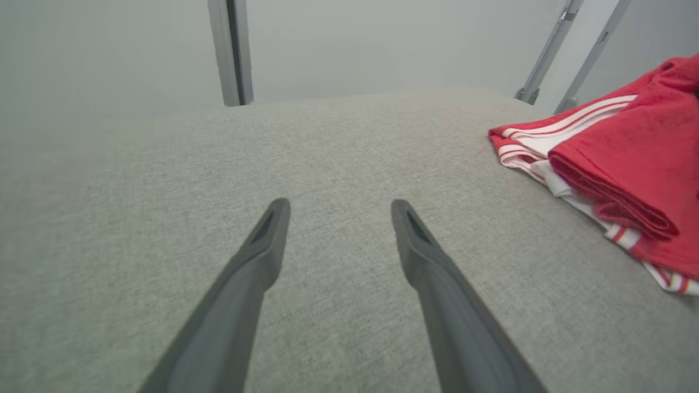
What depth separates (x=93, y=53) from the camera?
0.411 metres

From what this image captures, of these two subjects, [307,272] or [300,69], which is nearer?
[307,272]

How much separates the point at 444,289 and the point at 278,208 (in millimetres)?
60

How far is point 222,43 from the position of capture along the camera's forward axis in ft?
1.636

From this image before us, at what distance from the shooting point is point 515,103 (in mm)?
397

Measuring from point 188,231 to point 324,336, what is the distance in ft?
0.311

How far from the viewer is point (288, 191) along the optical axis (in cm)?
18.2

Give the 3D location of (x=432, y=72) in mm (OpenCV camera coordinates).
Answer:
(246, -341, 774)

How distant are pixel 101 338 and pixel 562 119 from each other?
14.99 inches

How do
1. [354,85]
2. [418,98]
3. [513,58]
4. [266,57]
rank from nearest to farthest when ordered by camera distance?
[418,98]
[266,57]
[354,85]
[513,58]

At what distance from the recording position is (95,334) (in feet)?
0.345

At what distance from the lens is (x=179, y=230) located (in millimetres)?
149

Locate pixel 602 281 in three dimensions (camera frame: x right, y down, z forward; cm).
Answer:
(16.0, 5.8, 16.1)

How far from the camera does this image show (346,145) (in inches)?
9.36

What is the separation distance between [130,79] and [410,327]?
59.2 centimetres

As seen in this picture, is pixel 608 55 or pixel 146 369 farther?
pixel 608 55

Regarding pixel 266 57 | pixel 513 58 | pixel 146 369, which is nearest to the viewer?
pixel 146 369

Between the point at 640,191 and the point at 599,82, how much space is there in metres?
1.276

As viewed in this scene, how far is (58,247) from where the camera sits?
0.132 m

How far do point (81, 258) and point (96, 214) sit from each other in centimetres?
3.3

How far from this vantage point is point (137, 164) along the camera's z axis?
0.624ft

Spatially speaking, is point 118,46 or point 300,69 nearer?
point 118,46

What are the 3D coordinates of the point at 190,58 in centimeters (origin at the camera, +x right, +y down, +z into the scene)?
(-29.1, -24.1, 48.4)
